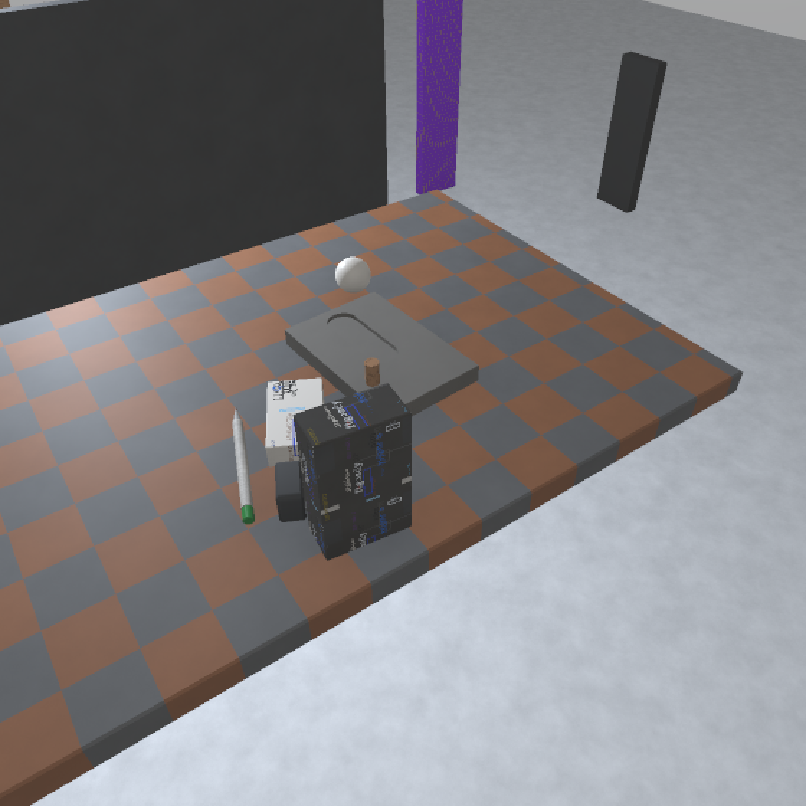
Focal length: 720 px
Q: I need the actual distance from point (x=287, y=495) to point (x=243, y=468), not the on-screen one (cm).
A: 7
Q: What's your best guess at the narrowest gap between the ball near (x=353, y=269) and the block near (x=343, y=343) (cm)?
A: 2
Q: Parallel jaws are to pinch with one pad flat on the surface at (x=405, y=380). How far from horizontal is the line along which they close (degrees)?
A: 90
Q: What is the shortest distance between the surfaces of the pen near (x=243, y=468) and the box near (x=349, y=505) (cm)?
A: 5
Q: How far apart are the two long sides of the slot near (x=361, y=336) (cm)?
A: 3
